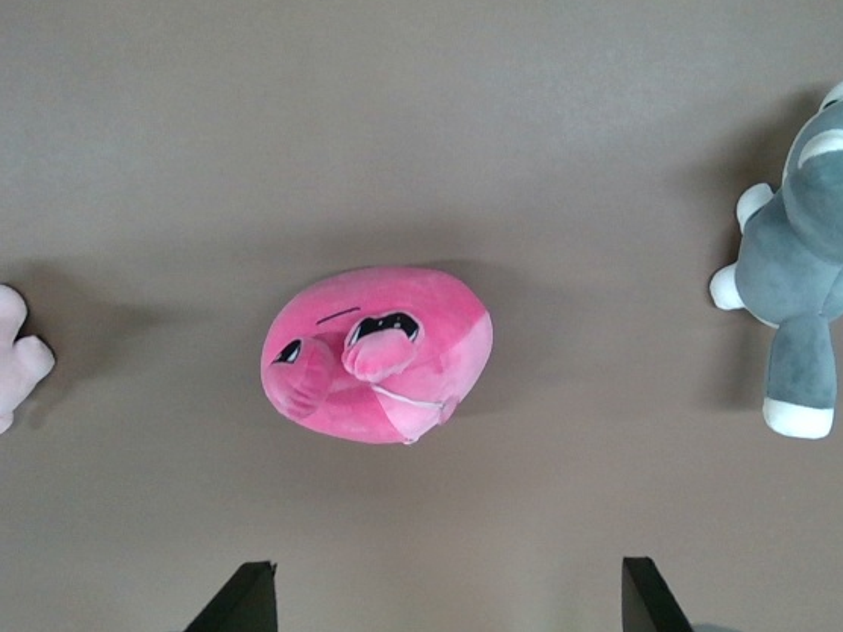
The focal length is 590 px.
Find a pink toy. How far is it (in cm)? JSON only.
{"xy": [372, 356], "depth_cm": 36.6}
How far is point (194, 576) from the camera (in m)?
0.651
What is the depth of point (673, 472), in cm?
60.2
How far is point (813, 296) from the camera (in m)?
0.450
